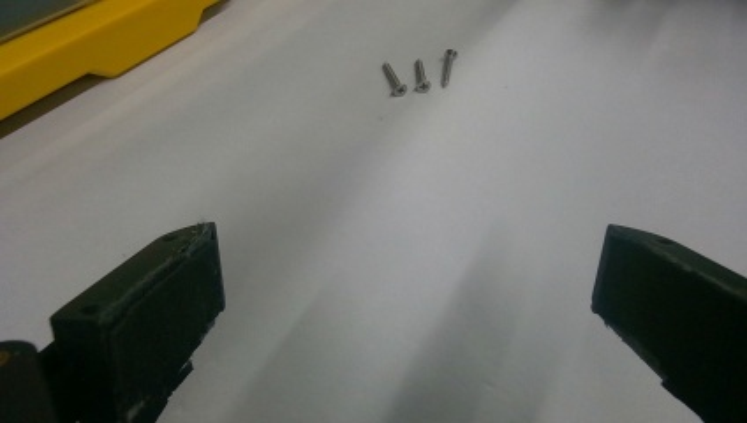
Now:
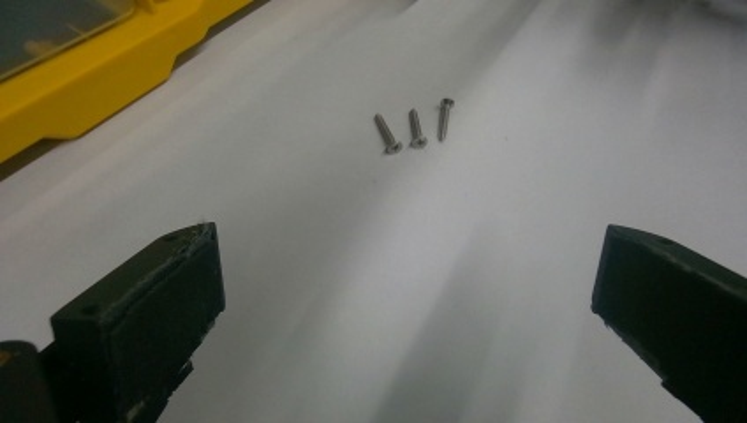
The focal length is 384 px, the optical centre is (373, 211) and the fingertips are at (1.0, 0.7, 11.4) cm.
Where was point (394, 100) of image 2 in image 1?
[401, 51]
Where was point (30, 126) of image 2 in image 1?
[75, 61]
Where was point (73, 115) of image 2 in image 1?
[114, 54]
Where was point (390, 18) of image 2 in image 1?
out of view
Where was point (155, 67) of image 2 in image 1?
[186, 17]
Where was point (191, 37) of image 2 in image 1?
out of view
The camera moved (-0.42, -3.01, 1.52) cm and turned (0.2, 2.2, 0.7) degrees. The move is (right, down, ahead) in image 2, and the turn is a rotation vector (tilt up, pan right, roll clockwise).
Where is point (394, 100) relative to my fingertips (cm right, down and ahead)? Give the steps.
In image 1: (401, 51)
Lens distortion: small
Corrected for the turn = (401, 51) rotated by (-0.2, -2.2, -0.7) degrees = (384, 53)
Shift in y = 53 - 100 = -47 px
Pixels from centre = 53 - 211 = -158 px
Depth = (focal length × move down - pixels from centre × move ahead) / shift = (384 × (-3.01) - (-158) × 1.52) / (-47) = (-1155.84 - (-240.16)) / (-47) = -915.68 / (-47) = 19.5 cm
Right of the camera = (x - centre x) × depth / focal length = (394 - 373) × 19.5 / 384 = 1.1 cm
Down from the camera = (y - centre y) × depth / focal length = (100 - 211) × 19.5 / 384 = -5.6 cm
Offset = (right, down, depth) - fingertips = (1.1, -5.6, 19.5) - (1.0, 0.7, 11.4) = (0.1, -6.3, 8.1) cm
Between the fingers? no
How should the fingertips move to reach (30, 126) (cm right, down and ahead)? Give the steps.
In image 1: (75, 61)
Lens distortion: small
Corrected for the turn = (75, 61) rotated by (-0.2, -2.2, -0.7) degrees = (49, 62)
Shift in y = 62 - 126 = -64 px
Pixels from centre = 62 - 211 = -149 px
Depth = (focal length × move down - pixels from centre × move ahead) / shift = (384 × (-3.01) - (-149) × 1.52) / (-64) = (-1155.84 - (-226.48)) / (-64) = -929.36 / (-64) = 14.5 cm
Right of the camera ≈ -13.1 cm
Down from the camera ≈ -3.3 cm
Offset = (right, down, depth) - fingertips = (-13.1, -3.3, 14.5) - (1.0, 0.7, 11.4) = (-14.1, -4.0, 3.1) cm
Between the fingers? no
